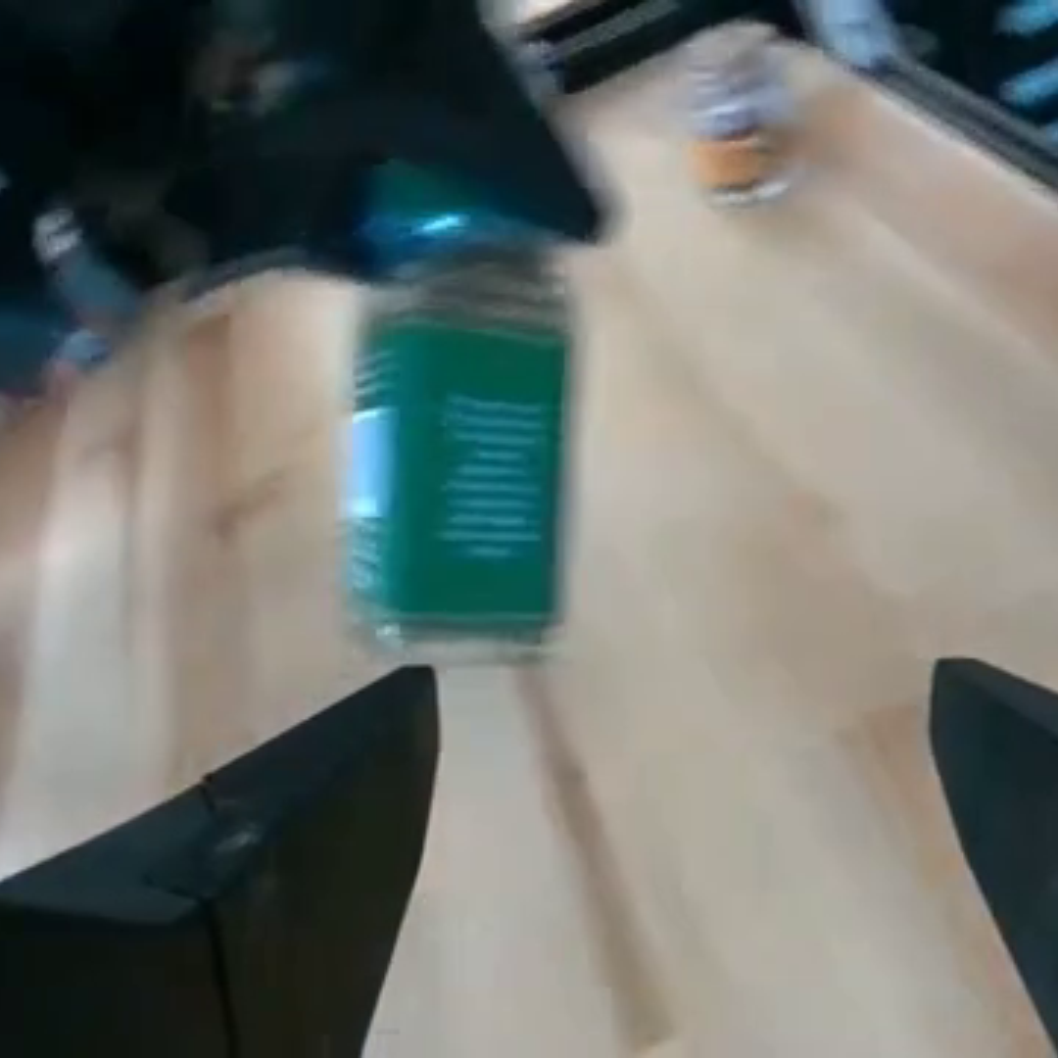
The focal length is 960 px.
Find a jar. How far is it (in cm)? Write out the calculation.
Pixel: (742, 104)
Edge pixels: (690, 116), (795, 107)
Span in pixels = √((795 - 690)² + (116 - 107)²) = 105 px
Real span ≈ 4.2 cm
Depth = focal length × real span / span in pixels = 960 × 4.2 / 105 = 38.4 cm
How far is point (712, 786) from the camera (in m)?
0.23
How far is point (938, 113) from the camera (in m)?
0.40
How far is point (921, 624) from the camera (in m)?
0.24
